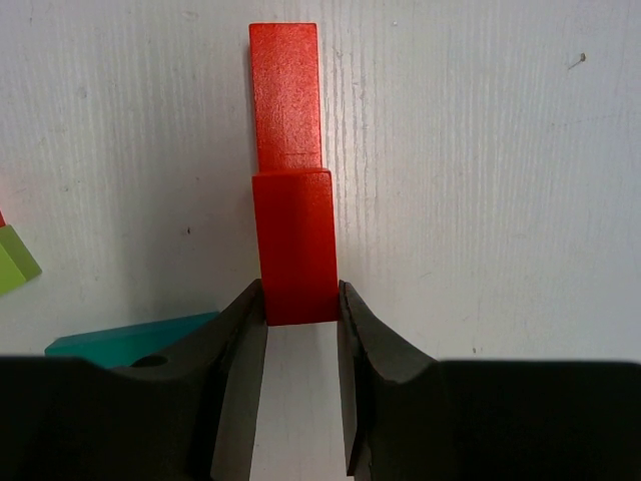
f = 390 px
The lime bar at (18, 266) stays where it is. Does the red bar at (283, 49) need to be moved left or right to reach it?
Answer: Left
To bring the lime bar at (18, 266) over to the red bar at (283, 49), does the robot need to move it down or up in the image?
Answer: Up
